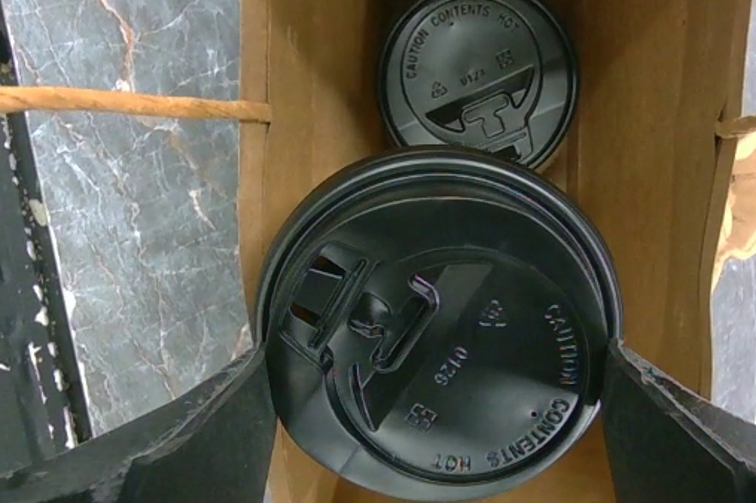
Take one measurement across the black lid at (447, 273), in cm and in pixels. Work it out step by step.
Actual size ≈ 8.3 cm
Endpoints: (387, 494), (481, 153)
Size in the image = √((481 − 387)² + (494 − 153)²) = 354 px
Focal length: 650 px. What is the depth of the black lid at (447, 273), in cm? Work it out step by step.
Distance = focal length × actual size ÷ size in the image = 650 × 8.3 ÷ 354 = 15.2 cm
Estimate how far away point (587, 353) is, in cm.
14.3
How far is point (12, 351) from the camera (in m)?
0.31
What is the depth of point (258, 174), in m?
0.17
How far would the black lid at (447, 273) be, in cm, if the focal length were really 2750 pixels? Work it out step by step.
Distance = focal length × actual size ÷ size in the image = 2750 × 8.3 ÷ 354 = 64.5 cm
